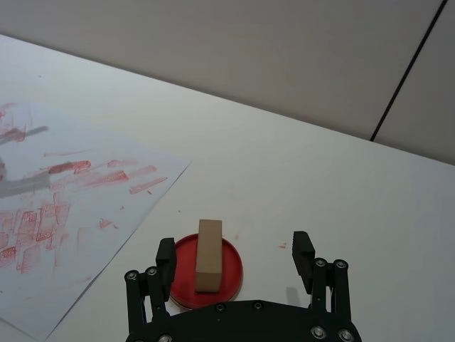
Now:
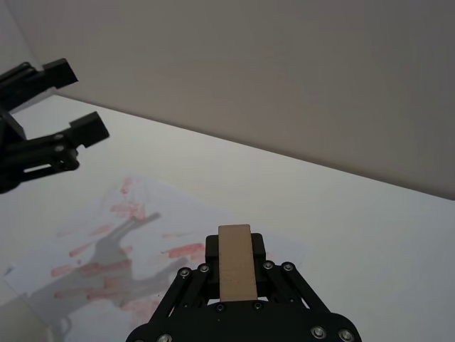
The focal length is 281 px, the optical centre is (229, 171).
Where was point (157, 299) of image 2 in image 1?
[30, 207]
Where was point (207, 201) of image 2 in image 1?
[98, 126]
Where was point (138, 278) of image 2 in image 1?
[10, 191]
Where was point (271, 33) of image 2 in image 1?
out of view
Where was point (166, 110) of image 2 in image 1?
[61, 43]
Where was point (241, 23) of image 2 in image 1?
out of view
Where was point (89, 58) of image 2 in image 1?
out of view
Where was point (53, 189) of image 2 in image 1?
out of view
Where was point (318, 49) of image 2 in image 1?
out of view
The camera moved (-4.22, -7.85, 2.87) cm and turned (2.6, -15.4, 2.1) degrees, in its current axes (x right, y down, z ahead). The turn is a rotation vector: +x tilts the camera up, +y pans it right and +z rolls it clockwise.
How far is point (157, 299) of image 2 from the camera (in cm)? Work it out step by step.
In image 1: (30, 207)
Lens distortion: small
Corrected for the turn = (30, 207) rotated by (-2.6, 15.4, -2.1) degrees = (128, 220)
Parallax in y = 220 − 299 = -79 px
Pixels from centre = 220 − 171 = 49 px
Depth = (focal length × move down − pixels from centre × move ahead) ÷ parallax = (281 × (-7.85) − 49 × 2.87) ÷ (-79) = (-2205.85 − 140.63) ÷ (-79) = -2346.48 ÷ (-79) = 29.7 cm
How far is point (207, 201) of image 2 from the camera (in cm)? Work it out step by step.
In image 1: (98, 126)
Lens distortion: small
Corrected for the turn = (98, 126) rotated by (-2.6, 15.4, -2.1) degrees = (181, 145)
Parallax in y = 145 − 201 = -56 px
Pixels from centre = 145 − 171 = -26 px
Depth = (focal length × move down − pixels from centre × move ahead) ÷ parallax = (281 × (-7.85) − (-26) × 2.87) ÷ (-56) = (-2205.85 − (-74.62)) ÷ (-56) = -2131.23 ÷ (-56) = 38.1 cm
